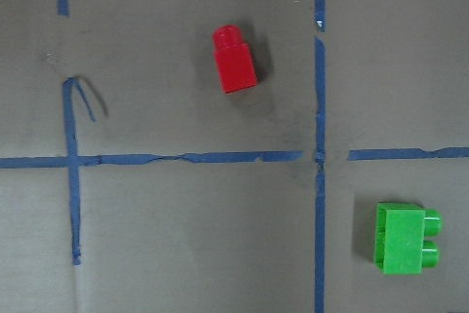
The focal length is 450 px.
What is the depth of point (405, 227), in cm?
42.3
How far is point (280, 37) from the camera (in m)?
0.426
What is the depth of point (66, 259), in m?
0.441
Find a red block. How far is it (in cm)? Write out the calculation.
Location: (234, 58)
Opposite edges: (225, 26), (241, 89)
Size in the image = √((241 − 225)² + (89 − 26)²) = 65 px
Physical size ≈ 5.8 cm
Depth = focal length × physical size ÷ size in the image = 450 × 5.8 ÷ 65 = 40.2 cm
